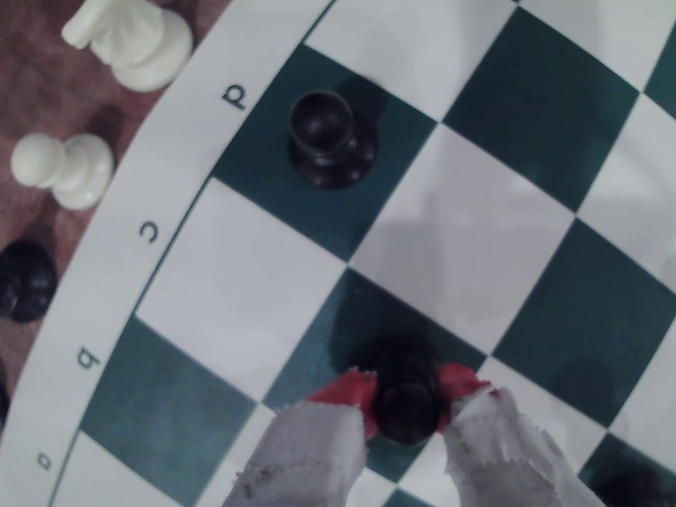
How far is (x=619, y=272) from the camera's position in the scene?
0.121 metres

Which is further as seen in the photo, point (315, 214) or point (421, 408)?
point (315, 214)

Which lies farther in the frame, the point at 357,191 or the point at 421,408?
the point at 357,191

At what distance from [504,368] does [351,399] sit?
0.143 ft

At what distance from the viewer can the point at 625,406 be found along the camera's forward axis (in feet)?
0.396

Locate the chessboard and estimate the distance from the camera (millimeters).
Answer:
[247, 292], 126 millimeters

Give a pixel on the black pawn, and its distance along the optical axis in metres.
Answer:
(407, 404), 0.098 metres

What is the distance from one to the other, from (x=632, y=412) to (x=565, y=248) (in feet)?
0.148

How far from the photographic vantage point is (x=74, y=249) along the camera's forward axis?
0.426ft

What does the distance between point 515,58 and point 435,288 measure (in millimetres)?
57

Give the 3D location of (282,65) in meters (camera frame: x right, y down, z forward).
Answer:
(-0.013, -0.043, 0.126)

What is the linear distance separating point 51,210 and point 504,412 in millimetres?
115

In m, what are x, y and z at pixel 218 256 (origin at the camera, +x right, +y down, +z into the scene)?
(-0.027, 0.001, 0.127)

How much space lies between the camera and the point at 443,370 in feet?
0.355

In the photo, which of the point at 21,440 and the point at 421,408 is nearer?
the point at 421,408

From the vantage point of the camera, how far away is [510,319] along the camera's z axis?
0.123 metres

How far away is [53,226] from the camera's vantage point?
130mm

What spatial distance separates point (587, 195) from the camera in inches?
4.77

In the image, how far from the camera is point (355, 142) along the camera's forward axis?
4.54 inches
